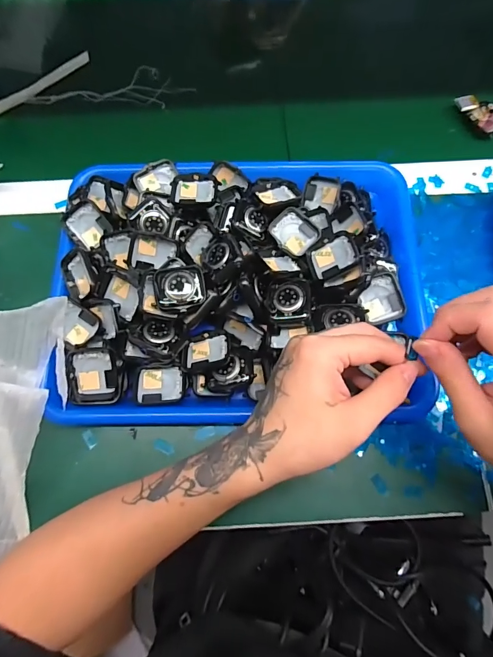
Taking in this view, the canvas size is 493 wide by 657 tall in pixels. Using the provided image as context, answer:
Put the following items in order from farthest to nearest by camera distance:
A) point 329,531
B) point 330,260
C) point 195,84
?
point 195,84, point 329,531, point 330,260

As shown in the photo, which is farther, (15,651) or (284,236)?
(284,236)

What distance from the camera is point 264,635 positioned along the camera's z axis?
350 mm

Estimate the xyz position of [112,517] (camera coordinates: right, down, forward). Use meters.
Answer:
(-0.087, 0.121, 0.252)

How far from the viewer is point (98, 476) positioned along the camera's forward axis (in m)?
0.332

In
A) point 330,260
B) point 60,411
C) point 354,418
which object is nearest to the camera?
point 354,418

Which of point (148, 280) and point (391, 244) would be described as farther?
point (391, 244)

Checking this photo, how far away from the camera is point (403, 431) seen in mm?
327

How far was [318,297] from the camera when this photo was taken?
1.099 ft

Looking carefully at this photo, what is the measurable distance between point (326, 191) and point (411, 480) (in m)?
0.273

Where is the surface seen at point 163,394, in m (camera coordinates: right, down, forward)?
(-0.070, 0.054, 0.322)

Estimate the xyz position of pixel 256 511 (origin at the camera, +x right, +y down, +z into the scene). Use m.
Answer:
(0.008, 0.146, 0.310)

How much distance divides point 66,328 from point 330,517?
0.883ft

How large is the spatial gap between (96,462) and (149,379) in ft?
0.276

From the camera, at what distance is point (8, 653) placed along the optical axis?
0.769 ft

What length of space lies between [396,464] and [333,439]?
0.131m

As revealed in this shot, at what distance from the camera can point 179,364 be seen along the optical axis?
1.061 feet

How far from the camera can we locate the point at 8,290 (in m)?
0.374

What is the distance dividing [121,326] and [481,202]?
1.244 feet

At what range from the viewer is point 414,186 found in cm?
39.1

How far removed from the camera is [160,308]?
1.027ft

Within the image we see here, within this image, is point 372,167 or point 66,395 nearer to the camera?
point 66,395

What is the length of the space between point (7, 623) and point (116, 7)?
1.433 metres
